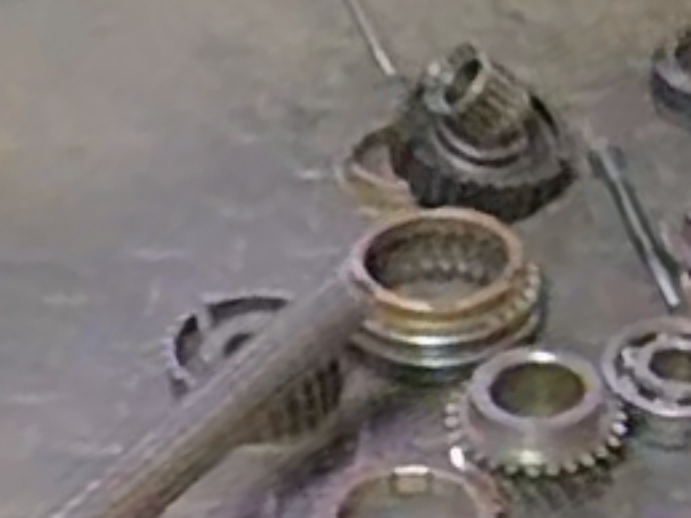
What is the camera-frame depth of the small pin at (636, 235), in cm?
60.9
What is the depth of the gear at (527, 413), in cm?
50.5
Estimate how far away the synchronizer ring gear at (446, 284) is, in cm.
55.2
